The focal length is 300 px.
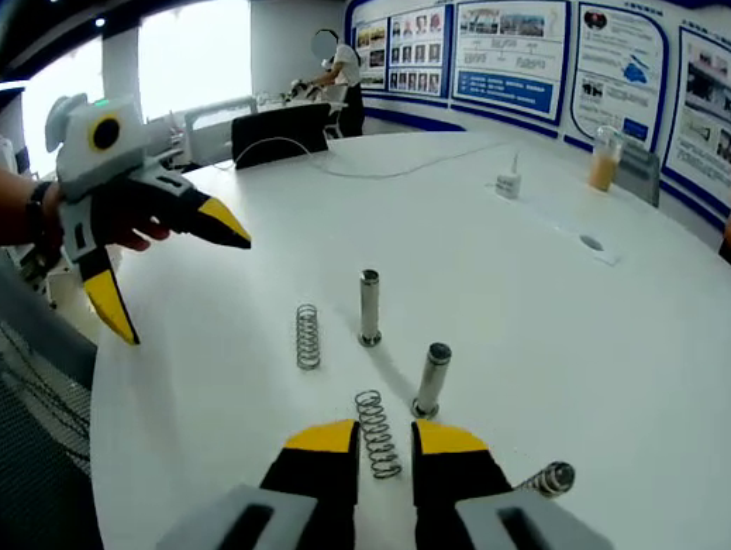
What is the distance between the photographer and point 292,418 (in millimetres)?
161

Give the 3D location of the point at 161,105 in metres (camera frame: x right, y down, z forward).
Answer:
(-2.907, -2.365, 2.902)

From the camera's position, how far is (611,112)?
1236 millimetres

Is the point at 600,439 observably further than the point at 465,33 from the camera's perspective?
No

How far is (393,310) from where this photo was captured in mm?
237

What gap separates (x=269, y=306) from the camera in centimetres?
24.1

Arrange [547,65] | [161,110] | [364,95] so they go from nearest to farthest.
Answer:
[547,65] < [161,110] < [364,95]

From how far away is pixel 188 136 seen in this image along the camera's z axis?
1450mm

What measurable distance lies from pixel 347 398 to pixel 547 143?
245.4cm

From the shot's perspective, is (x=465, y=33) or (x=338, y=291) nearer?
(x=338, y=291)

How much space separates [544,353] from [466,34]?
3.03 meters

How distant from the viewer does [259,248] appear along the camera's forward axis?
315 mm

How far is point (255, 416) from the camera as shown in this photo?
160 millimetres

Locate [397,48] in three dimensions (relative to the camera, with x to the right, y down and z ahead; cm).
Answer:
(33.9, -278.8, 285.7)

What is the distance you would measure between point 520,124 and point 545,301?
242.8cm

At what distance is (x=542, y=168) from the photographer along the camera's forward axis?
0.65 m

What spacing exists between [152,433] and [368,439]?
14.6 cm

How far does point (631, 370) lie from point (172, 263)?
1.580 feet

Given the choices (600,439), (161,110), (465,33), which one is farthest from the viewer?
(161,110)

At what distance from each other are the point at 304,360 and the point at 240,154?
54.4cm

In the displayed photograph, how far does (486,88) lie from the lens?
6.938ft

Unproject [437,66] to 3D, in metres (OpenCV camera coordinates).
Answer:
(0.710, -2.198, 2.497)

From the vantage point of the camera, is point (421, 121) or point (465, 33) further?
point (421, 121)
